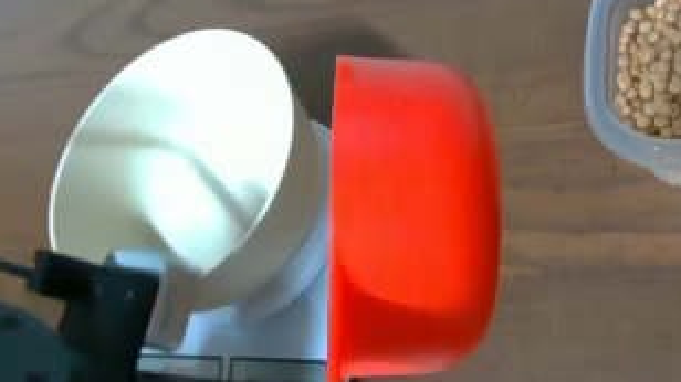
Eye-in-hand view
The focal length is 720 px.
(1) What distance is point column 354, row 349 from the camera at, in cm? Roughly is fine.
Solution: 9 cm.
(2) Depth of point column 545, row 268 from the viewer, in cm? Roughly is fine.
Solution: 37 cm.
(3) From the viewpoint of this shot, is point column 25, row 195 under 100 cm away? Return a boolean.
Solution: True
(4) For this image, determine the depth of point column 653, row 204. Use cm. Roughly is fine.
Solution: 36 cm.
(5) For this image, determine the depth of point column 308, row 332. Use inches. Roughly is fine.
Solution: 16 in.
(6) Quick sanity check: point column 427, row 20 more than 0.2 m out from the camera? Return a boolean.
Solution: True
